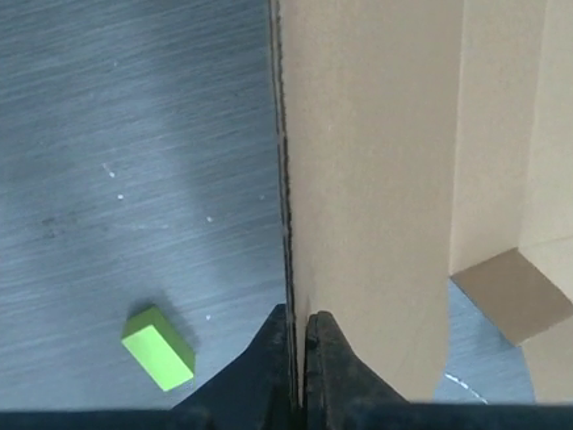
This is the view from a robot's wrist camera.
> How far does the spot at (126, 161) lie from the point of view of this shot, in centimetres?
34.9 cm
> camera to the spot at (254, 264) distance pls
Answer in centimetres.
38.3 cm
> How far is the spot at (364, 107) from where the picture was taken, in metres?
0.304 m
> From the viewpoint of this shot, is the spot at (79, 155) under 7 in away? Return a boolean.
False
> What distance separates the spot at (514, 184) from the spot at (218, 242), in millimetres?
192 mm
